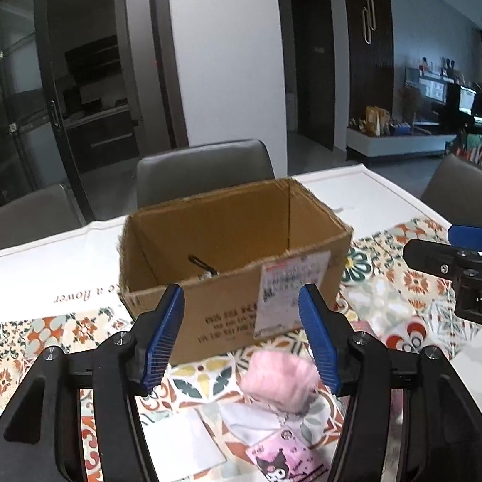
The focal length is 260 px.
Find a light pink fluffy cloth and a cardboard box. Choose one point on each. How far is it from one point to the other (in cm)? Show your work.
Light pink fluffy cloth: pixel (282, 379), depth ≈ 20.9 cm
Cardboard box: pixel (268, 237), depth ≈ 39.3 cm
Gap across the image ≈ 12.8 cm
Depth gap = 39.3 − 20.9 = 18.4 cm
Straight-line distance = √(gap across the image² + depth gap²) = √(12.8² + 18.4²) = 22.4 cm
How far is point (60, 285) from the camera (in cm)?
41.3
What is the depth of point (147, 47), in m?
1.091
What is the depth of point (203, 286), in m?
0.211
